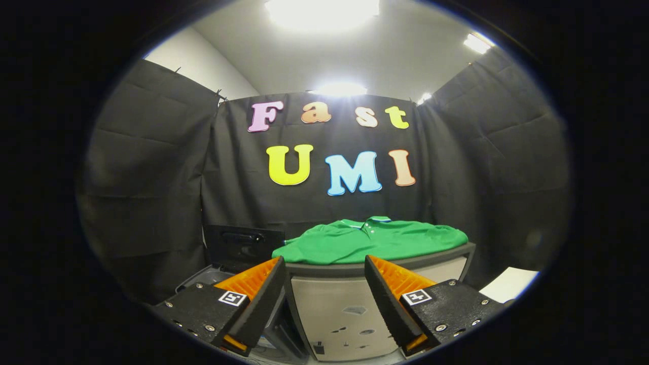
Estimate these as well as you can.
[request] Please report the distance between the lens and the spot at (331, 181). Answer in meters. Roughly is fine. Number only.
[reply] 1.05
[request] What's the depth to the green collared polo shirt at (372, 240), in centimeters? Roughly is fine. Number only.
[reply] 34
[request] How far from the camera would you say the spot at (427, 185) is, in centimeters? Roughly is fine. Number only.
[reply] 101
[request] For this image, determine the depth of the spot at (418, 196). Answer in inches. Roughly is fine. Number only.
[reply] 39
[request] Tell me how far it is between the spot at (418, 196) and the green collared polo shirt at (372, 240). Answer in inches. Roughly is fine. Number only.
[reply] 33
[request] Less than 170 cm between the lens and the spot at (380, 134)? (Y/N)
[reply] Y
